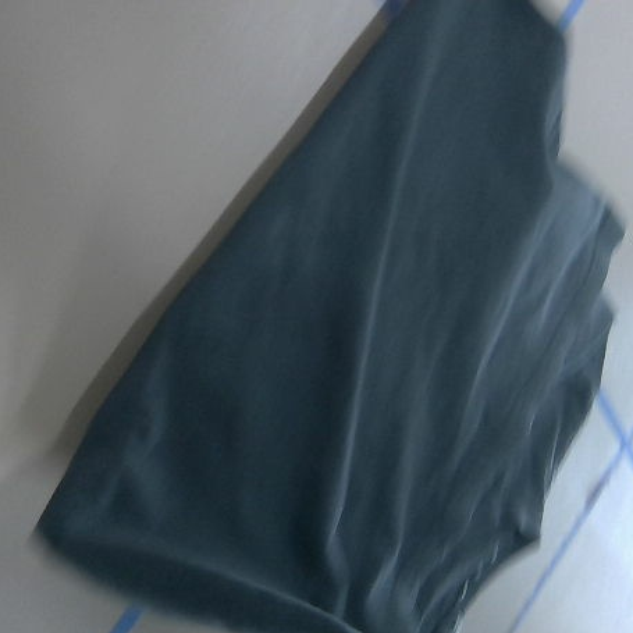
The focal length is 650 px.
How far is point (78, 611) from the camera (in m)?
0.31
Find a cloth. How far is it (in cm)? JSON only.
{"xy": [330, 441], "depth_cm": 37.0}
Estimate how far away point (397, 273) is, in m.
0.38
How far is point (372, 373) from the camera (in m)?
0.38
